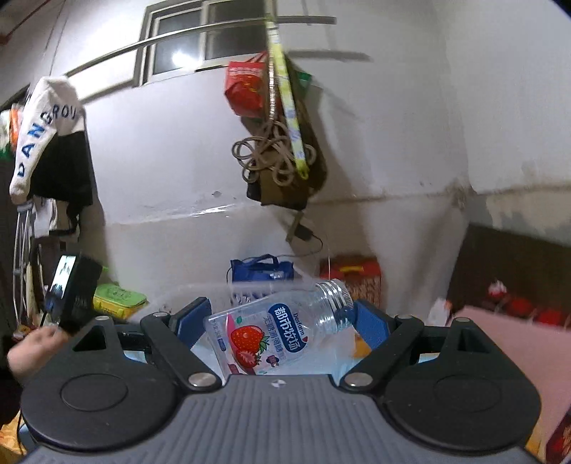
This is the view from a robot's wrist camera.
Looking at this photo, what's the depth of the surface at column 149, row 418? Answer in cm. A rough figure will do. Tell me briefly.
The camera sees the surface at column 149, row 418 at a depth of 4 cm.
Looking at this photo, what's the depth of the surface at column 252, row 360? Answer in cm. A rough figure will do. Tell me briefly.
The camera sees the surface at column 252, row 360 at a depth of 11 cm.
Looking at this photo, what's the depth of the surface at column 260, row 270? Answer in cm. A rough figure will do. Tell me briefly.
The camera sees the surface at column 260, row 270 at a depth of 102 cm.
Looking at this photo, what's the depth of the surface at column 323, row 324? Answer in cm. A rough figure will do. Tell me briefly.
The camera sees the surface at column 323, row 324 at a depth of 12 cm.
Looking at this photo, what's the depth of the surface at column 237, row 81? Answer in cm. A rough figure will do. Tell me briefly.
The camera sees the surface at column 237, row 81 at a depth of 83 cm.
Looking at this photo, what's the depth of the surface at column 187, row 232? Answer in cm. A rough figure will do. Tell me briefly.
The camera sees the surface at column 187, row 232 at a depth of 110 cm.
